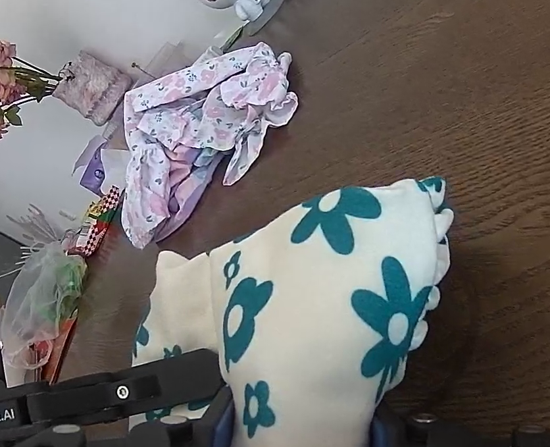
A string stretched from pixel (192, 215) to pixel (131, 44) would measure 0.68 m.
Measured from the camera, pixel (493, 214) is 0.18 m away.
How much farther pixel (131, 44) is than pixel (238, 369) from the camera: 0.89 m.
Of the pair pixel (297, 355) and pixel (418, 7), the one farther out is pixel (418, 7).
The distance between the lens and pixel (547, 321) is 0.14 m.
The distance from the camera to pixel (192, 215) is 0.49 m.
As the crow flies, pixel (493, 214) to pixel (238, 369) is 0.12 m.
